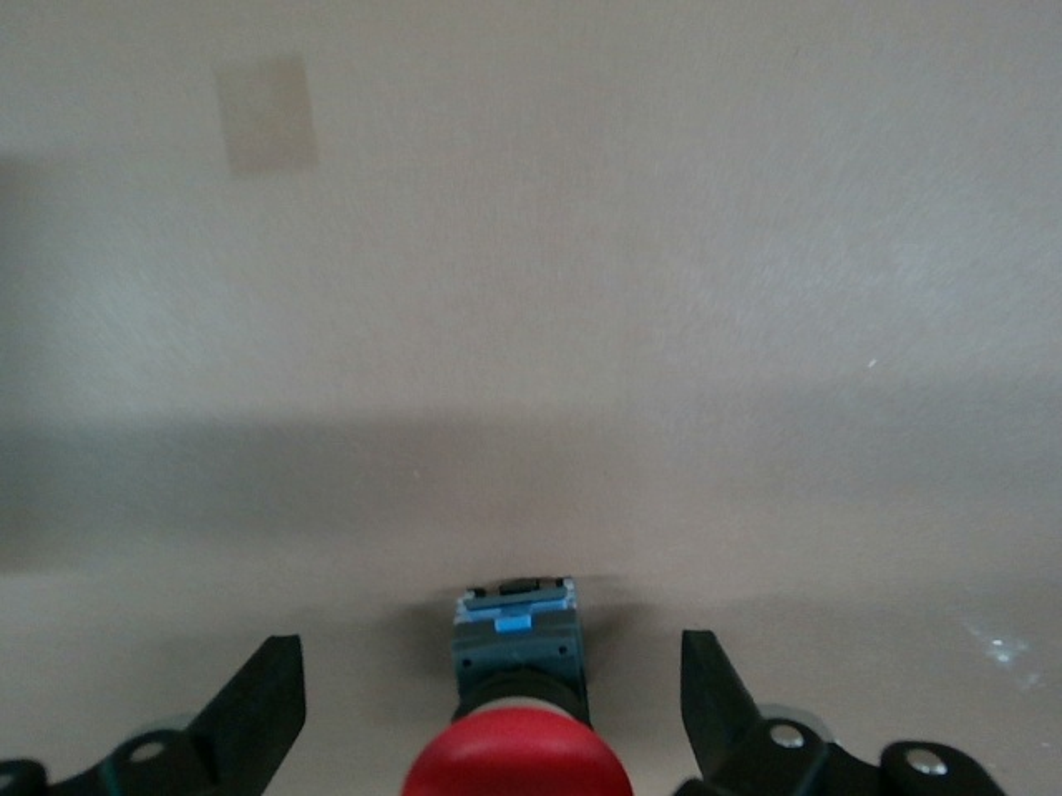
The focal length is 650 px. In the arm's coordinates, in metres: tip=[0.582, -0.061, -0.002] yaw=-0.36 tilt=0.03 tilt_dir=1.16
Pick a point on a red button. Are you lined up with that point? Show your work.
Red button: pixel (516, 753)
Where the gripper would land: (495, 648)
Gap right in the image ≈ 0.007 m
Gap up in the image ≈ 0.007 m (as if seen from straight overhead; perspective puts the point's pixel below the landing spot)
Image right, in the arm's axes = (cos(yaw), sin(yaw)) = (cos(-0.36), sin(-0.36)) = (0.936, -0.352)
Image up, in the arm's axes = (-sin(yaw), cos(yaw)) = (0.352, 0.936)
Move = gap right × image right + gap up × image up = 0.007 × (0.936, -0.352) + 0.007 × (0.352, 0.936) = (0.009, 0.004) m
New position = tip + move = (0.582, -0.061) + (0.009, 0.004) = (0.591, -0.057) m
Distance to move = √(0.009² + 0.004²) = 0.010 m
Lined up (within 0.02 m)? 0.010 < 0.02, so yes
